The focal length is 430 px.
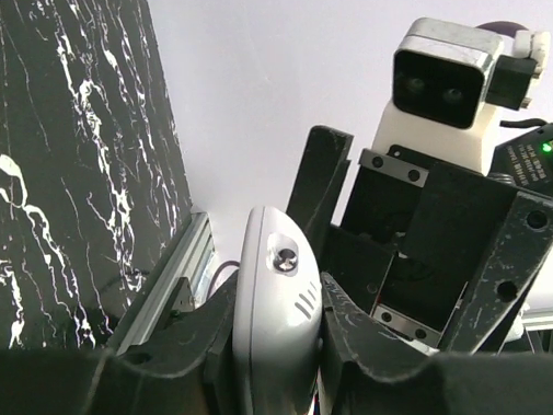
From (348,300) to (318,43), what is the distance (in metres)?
0.63

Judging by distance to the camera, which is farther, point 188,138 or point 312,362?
point 188,138

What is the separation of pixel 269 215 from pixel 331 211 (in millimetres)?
113

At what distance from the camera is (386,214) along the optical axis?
0.23 metres

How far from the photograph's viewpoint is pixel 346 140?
21.0 cm

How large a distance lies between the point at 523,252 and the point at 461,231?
3.2 cm

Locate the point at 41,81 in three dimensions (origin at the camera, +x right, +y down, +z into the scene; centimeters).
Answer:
(-17.7, -9.5, 32.7)

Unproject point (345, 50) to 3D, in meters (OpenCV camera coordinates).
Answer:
(0.108, -0.245, 0.675)

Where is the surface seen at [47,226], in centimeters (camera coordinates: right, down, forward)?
(-16.7, 1.4, 31.3)

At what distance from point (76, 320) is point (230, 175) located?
452 mm

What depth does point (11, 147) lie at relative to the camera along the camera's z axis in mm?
285

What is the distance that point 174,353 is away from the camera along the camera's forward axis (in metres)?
0.08

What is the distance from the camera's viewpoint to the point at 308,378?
94 mm

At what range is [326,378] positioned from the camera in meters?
0.08

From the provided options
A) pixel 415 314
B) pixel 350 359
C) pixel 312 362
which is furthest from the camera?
pixel 415 314

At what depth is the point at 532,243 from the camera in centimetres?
16.9

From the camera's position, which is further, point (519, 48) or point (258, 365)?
point (519, 48)

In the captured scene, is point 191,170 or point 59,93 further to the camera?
point 191,170

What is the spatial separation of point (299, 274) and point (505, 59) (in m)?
0.14

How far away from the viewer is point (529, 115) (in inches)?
27.23

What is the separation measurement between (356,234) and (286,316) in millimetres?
148

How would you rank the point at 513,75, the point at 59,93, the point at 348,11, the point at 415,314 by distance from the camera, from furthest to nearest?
the point at 348,11
the point at 59,93
the point at 415,314
the point at 513,75

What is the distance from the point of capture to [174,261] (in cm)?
59.0
